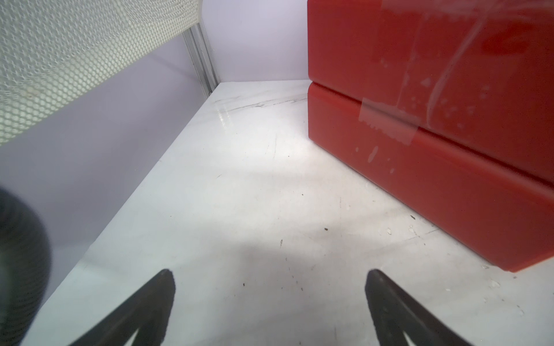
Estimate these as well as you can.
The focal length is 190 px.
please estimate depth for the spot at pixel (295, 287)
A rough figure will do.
The spot at pixel (295, 287) is at a depth of 16 centimetres.
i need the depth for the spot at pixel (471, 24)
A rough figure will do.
The spot at pixel (471, 24) appears at a camera distance of 9 centimetres.
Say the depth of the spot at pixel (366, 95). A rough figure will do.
Along the camera's viewing axis, the spot at pixel (366, 95) is 16 centimetres out.
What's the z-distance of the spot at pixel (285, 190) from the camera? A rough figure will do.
The camera depth at the spot at pixel (285, 190) is 22 centimetres.
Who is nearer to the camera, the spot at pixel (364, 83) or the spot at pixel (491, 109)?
The nearer to the camera, of the spot at pixel (364, 83) and the spot at pixel (491, 109), is the spot at pixel (491, 109).
